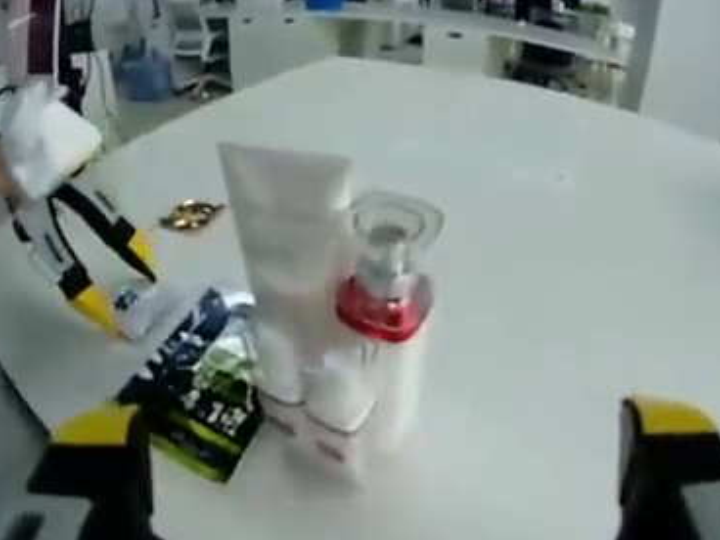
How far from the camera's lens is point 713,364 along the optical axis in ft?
0.890

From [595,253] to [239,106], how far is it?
709mm

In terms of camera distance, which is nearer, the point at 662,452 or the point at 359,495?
the point at 662,452

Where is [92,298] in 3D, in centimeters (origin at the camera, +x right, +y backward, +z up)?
(-21.8, -28.5, -2.9)

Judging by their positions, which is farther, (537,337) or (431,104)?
(431,104)

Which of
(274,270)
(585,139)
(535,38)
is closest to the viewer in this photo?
(274,270)

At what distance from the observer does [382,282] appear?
167 millimetres

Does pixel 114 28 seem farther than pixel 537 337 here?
Yes

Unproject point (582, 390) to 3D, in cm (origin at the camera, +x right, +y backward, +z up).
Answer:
(16.8, -27.4, -9.7)

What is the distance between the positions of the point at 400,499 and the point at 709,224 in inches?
23.12

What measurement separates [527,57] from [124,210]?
10.507ft

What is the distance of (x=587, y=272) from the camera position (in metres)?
0.380

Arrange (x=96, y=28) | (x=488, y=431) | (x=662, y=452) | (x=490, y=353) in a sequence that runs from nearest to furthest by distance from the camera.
(x=662, y=452) → (x=488, y=431) → (x=490, y=353) → (x=96, y=28)

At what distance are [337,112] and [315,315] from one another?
63.6 centimetres

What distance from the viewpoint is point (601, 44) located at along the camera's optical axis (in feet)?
7.898

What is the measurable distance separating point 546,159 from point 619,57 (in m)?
2.186

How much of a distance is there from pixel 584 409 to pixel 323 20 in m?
2.944

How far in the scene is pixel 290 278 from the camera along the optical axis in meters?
0.186

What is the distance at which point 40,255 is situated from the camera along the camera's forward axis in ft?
0.824

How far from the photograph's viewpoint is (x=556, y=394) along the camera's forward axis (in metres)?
0.275

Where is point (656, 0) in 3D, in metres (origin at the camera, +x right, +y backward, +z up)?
(1.804, -1.606, 1.594)

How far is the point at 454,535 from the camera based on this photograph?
202 mm

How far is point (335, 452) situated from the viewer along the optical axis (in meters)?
0.197
